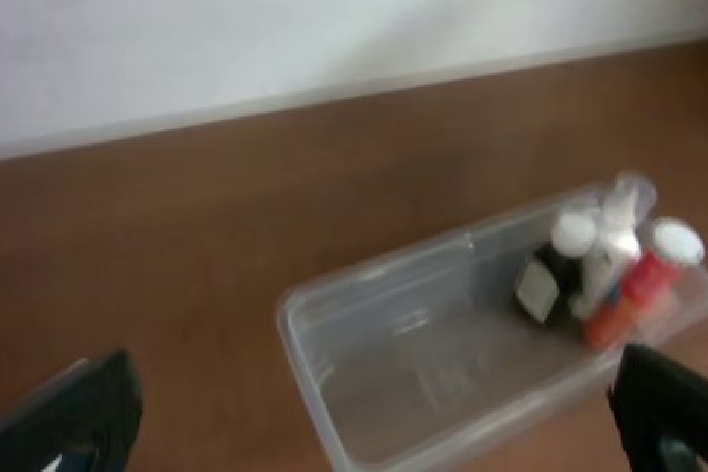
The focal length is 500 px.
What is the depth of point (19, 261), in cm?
44.9
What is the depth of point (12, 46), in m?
0.477
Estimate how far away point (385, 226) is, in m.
0.520
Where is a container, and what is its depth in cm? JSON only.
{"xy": [431, 370], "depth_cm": 41.3}
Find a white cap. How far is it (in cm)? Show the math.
Position in the image: (573, 230)
Edges: (574, 213), (574, 256)
Size in pixels = 256 - 213 = 43 px
True size ~ 3.3 cm
Distance = focal length * true size / size in pixels = 500 * 3.3 / 43 = 38.4 cm
